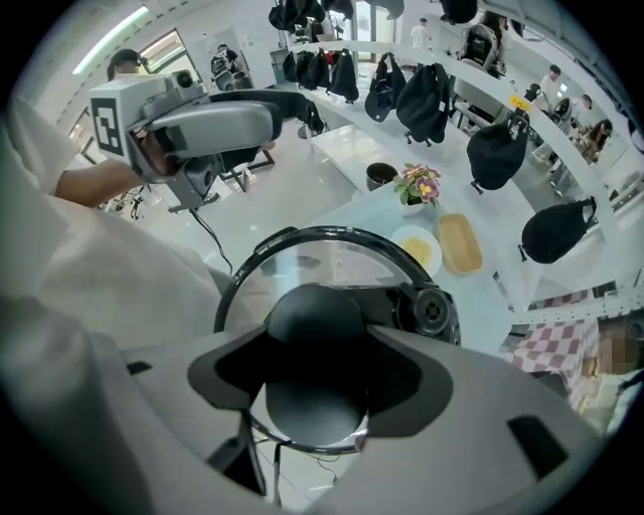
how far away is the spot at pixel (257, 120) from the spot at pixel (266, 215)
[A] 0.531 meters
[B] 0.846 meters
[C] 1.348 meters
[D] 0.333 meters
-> C
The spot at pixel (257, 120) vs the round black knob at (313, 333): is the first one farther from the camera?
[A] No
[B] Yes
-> A
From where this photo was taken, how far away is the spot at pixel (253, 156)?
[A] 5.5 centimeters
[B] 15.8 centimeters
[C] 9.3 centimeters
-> B
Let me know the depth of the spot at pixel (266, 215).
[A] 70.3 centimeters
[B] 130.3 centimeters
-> B
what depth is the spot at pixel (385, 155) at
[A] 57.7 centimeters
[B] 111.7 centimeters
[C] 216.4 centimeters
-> B
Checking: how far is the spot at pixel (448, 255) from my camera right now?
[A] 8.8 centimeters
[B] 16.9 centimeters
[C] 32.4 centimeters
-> C
